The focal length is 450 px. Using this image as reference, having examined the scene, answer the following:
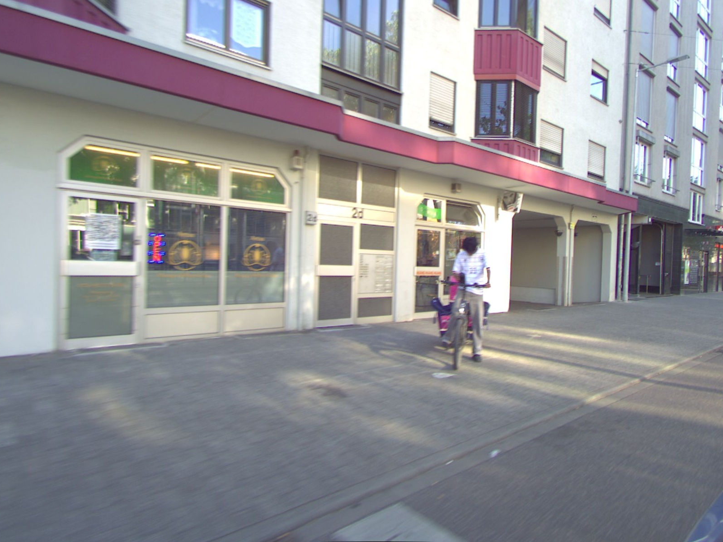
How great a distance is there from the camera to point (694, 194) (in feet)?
73.7

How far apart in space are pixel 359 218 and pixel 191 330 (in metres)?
3.89

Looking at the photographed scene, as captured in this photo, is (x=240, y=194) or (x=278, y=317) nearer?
(x=240, y=194)

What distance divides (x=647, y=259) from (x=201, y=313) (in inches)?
952

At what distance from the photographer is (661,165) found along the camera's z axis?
19.6 meters

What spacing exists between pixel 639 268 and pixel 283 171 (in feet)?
59.9

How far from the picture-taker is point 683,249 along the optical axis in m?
22.3

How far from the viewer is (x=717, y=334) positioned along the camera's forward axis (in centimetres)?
942

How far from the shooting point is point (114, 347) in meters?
6.43

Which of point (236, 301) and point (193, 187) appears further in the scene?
point (236, 301)

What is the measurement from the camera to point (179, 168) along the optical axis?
7210 millimetres

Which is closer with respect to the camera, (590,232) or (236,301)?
(236,301)

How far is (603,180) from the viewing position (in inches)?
531

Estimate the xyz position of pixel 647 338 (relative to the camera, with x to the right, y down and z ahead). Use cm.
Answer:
(563, 129, 864)

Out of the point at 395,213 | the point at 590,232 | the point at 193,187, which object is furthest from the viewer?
the point at 590,232

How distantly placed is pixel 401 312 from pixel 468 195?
3.60m

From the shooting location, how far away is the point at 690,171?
22.1 m

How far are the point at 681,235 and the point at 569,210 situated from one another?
39.6ft

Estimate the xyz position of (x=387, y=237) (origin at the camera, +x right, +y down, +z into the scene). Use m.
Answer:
(0.59, -0.72, 10.08)

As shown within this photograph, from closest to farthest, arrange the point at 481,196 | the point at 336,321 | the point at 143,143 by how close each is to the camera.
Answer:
the point at 143,143, the point at 336,321, the point at 481,196

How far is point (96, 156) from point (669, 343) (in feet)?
33.2

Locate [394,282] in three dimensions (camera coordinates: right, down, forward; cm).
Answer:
(75, 25, 1006)

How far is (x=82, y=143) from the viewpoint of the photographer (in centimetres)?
640
